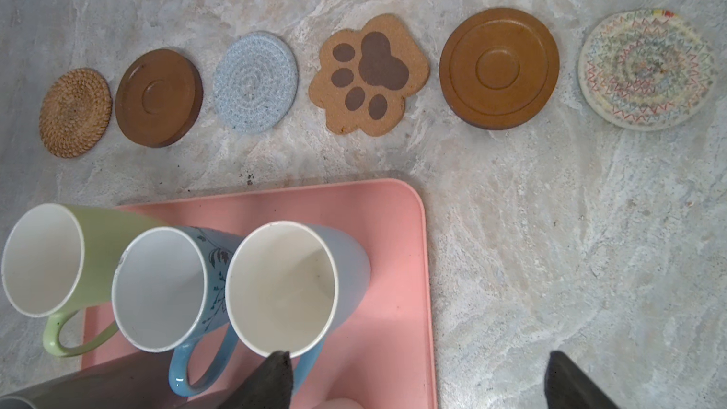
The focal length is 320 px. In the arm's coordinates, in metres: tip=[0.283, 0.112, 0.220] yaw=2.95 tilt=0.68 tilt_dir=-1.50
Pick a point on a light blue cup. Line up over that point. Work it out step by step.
Light blue cup: at (173, 269)
Spot straight below the gripper: (454, 288)
Gap right in the image ~ -0.235 m
Gap up in the image ~ 0.020 m
Image right, in the arm's axes = (cos(yaw), sin(yaw)) = (cos(2.95), sin(2.95)) = (-0.982, 0.190)
Image up, in the arm's axes = (-sin(yaw), cos(yaw)) = (-0.190, -0.982)
Move = gap right * image right + gap up * image up = -0.235 * (-0.982, 0.190) + 0.020 * (-0.190, -0.982) = (0.227, -0.064) m
Goal = tip + move = (0.283, 0.112) + (0.227, -0.064) = (0.510, 0.048) m
Length of the move = sqrt(0.227**2 + (-0.064)**2) = 0.236 m
Lined up before the move (within 0.02 m)? 0.236 >= 0.02, so no
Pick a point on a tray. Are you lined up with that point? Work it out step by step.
Tray: at (374, 367)
Spot straight below the gripper: (454, 288)
Gap right in the image ~ -0.076 m
Gap up in the image ~ -0.067 m
Image right, in the arm's axes = (cos(yaw), sin(yaw)) = (cos(2.95), sin(2.95)) = (-0.982, 0.190)
Image up, in the arm's axes = (-sin(yaw), cos(yaw)) = (-0.190, -0.982)
Move = gap right * image right + gap up * image up = -0.076 * (-0.982, 0.190) + (-0.067) * (-0.190, -0.982) = (0.087, 0.051) m
Goal = tip + move = (0.283, 0.112) + (0.087, 0.051) = (0.370, 0.163) m
Length of the move = sqrt(0.087**2 + 0.051**2) = 0.101 m
Lined up (within 0.02 m)? 0.101 >= 0.02, so no
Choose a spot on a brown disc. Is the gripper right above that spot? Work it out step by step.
Brown disc: at (499, 61)
Spot straight below the gripper: (454, 288)
Gap right in the image ~ 0.050 m
Gap up in the image ~ 0.198 m
Image right, in the arm's axes = (cos(yaw), sin(yaw)) = (cos(2.95), sin(2.95)) = (-0.982, 0.190)
Image up, in the arm's axes = (-sin(yaw), cos(yaw)) = (-0.190, -0.982)
Move = gap right * image right + gap up * image up = 0.050 * (-0.982, 0.190) + 0.198 * (-0.190, -0.982) = (-0.087, -0.185) m
Goal = tip + move = (0.283, 0.112) + (-0.087, -0.185) = (0.196, -0.073) m
Length of the move = sqrt((-0.087)**2 + (-0.185)**2) = 0.204 m
Lined up (within 0.02 m)? 0.204 >= 0.02, so no
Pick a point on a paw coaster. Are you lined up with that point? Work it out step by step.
Paw coaster: at (374, 71)
Spot straight below the gripper: (454, 288)
Gap right in the image ~ -0.075 m
Gap up in the image ~ 0.201 m
Image right, in the arm's axes = (cos(yaw), sin(yaw)) = (cos(2.95), sin(2.95)) = (-0.982, 0.190)
Image up, in the arm's axes = (-sin(yaw), cos(yaw)) = (-0.190, -0.982)
Move = gap right * image right + gap up * image up = -0.075 * (-0.982, 0.190) + 0.201 * (-0.190, -0.982) = (0.035, -0.212) m
Goal = tip + move = (0.283, 0.112) + (0.035, -0.212) = (0.318, -0.100) m
Length of the move = sqrt(0.035**2 + (-0.212)**2) = 0.215 m
Lined up (within 0.02 m)? 0.215 >= 0.02, so no
